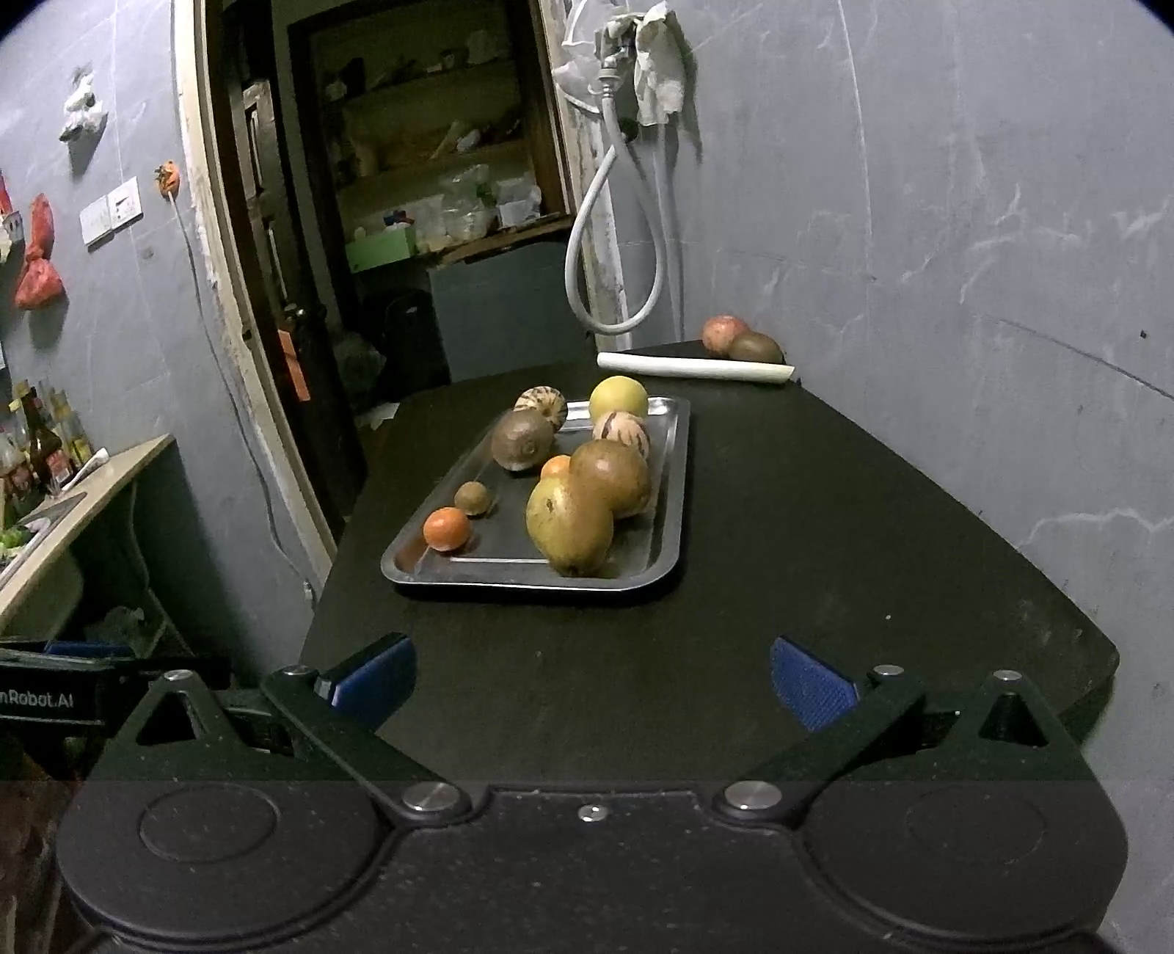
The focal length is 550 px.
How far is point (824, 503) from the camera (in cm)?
38.0
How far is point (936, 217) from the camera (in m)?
0.297
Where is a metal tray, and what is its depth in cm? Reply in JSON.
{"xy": [499, 558], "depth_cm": 38.1}
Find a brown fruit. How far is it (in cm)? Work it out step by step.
Location: (609, 468)
Opposite edges: (584, 444), (647, 503)
Size in pixels = sqrt((647 - 584)**2 + (503 - 444)**2) = 86 px
Physical size ~ 6.1 cm
Depth = focal length * physical size / size in pixels = 550 * 6.1 / 86 = 39.0 cm
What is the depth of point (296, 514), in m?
1.078
